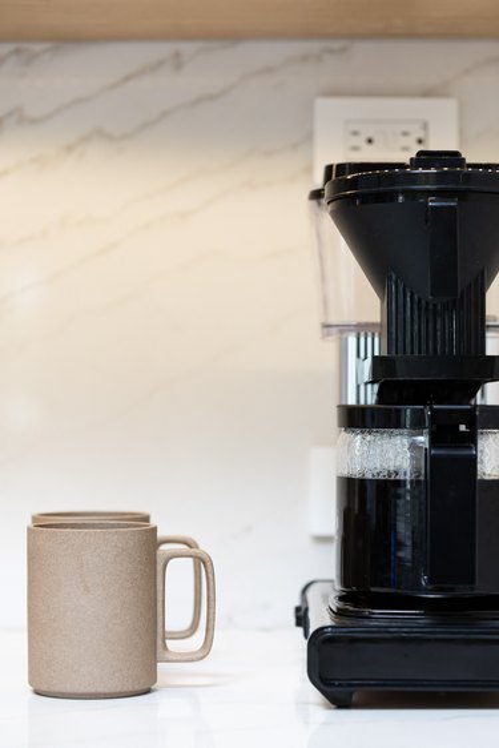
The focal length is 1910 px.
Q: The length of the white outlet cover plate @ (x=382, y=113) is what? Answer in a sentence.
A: The actual length of the white outlet cover plate @ (x=382, y=113) is close to 0.4 ft.
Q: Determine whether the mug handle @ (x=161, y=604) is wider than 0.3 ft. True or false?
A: False.
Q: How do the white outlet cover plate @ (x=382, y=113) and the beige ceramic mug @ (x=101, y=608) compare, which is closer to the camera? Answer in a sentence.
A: The nearer to the camera, of the white outlet cover plate @ (x=382, y=113) and the beige ceramic mug @ (x=101, y=608), is the beige ceramic mug.
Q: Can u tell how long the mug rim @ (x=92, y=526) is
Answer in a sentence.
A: At full length, the mug rim @ (x=92, y=526) measures close to 0.3 ft.
